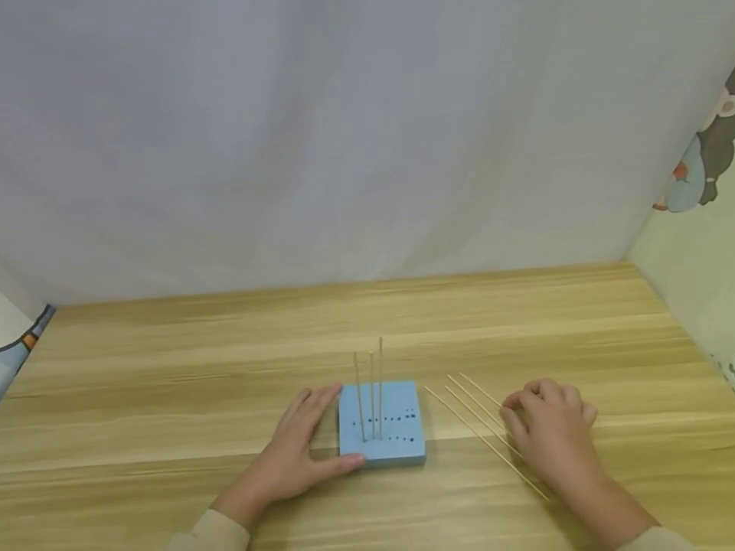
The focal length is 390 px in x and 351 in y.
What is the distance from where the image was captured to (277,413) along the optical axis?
1.686 ft

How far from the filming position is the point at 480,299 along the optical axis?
0.63 m

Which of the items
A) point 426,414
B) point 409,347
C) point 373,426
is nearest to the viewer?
point 373,426

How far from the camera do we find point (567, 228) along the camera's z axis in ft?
2.06

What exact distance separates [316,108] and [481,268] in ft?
1.26

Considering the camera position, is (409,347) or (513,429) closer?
(513,429)

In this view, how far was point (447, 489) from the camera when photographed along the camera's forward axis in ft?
1.49

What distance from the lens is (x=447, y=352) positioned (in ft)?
1.87

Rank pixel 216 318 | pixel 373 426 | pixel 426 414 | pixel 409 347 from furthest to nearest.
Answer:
pixel 216 318, pixel 409 347, pixel 426 414, pixel 373 426

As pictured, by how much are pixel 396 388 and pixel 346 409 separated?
0.227ft

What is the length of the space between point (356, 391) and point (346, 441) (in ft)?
0.21

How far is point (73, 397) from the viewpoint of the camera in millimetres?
549

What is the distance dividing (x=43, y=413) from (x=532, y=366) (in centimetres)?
67.9

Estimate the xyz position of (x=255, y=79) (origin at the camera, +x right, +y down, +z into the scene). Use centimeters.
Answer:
(-14.7, -28.4, 50.9)

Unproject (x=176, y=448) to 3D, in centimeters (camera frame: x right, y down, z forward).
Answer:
(-23.8, 24.0, 48.1)

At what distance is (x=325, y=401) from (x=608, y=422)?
1.142 ft

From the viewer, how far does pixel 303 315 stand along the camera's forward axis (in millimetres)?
638

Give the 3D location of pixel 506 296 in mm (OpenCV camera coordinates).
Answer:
(224, 37, 634)

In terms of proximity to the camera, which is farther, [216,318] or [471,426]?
[216,318]

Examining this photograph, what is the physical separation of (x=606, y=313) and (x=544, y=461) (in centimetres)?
30.0

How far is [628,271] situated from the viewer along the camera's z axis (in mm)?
663

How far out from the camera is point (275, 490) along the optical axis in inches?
15.32
